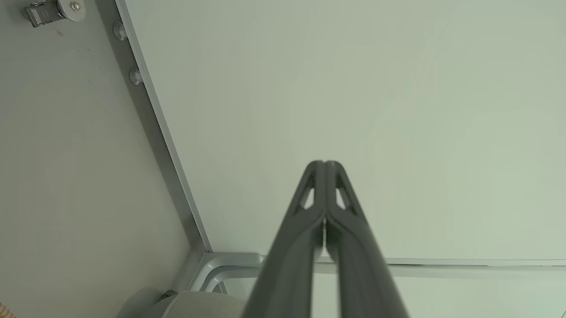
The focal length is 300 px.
the surface at 421,144 camera distance = 63.4 cm
measured depth of the surface at 541,219 = 67.0 cm
lens-to-surface at 165,245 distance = 87.1 cm
Euclidean distance the surface at 407,175 to the surface at 541,219 = 36.2 cm
